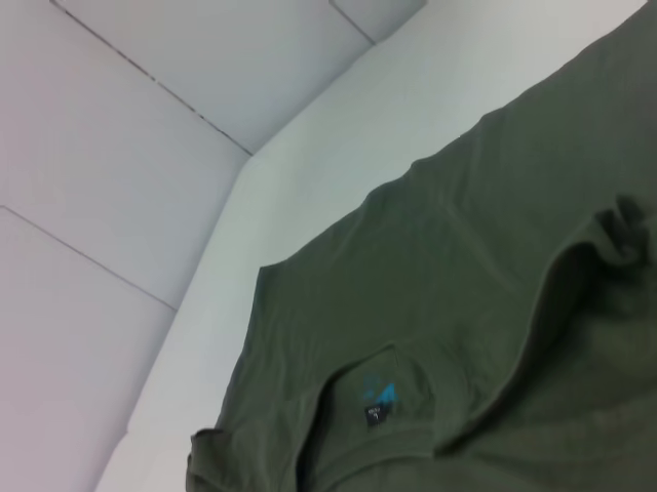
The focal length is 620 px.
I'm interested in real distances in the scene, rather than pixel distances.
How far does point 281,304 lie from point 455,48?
1.185 ft

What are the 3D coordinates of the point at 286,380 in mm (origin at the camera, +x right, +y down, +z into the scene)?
(-45, 125, 585)

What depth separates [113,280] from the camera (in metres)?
0.997

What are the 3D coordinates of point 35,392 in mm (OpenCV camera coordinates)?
(-411, 198, 862)

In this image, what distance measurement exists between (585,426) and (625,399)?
24mm

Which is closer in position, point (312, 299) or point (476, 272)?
point (476, 272)

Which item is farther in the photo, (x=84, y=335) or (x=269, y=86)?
(x=269, y=86)

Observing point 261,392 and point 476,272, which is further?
point 261,392

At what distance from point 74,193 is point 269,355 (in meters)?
0.538

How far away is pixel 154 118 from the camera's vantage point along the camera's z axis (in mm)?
1159

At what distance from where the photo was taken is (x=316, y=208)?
0.792 meters

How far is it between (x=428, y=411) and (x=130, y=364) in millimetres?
674

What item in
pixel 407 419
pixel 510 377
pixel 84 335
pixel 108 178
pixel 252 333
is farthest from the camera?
pixel 108 178

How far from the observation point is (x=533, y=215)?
17.23 inches

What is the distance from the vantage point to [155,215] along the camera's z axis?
1.087 m

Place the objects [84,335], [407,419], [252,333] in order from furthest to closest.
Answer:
[84,335]
[252,333]
[407,419]

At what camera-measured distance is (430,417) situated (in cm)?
40.2

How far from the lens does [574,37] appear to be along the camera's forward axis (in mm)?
535

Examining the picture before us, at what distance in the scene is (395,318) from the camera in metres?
0.500

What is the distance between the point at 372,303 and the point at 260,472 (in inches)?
6.71

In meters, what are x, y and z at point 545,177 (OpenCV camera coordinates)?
(0.152, -0.051, 0.452)

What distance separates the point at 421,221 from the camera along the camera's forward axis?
1.832ft

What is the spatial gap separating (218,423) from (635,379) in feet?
1.475
